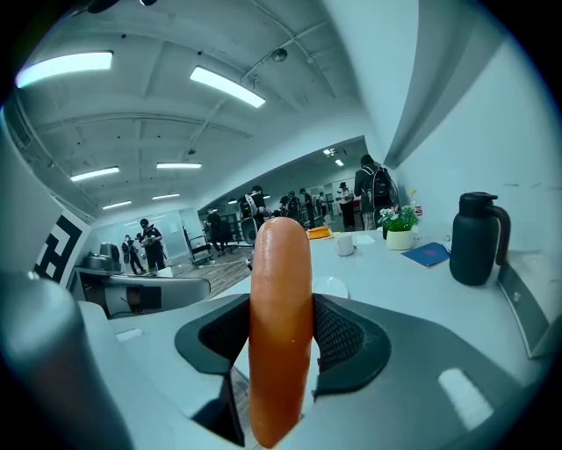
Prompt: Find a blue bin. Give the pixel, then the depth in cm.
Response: No blue bin in view, so I can't say.

Prompt: which of pixel x=291, y=163 and the orange sausage does the camera see from farther away
Response: Pixel x=291, y=163 is deeper.

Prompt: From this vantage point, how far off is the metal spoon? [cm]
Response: I can't spot any metal spoon.

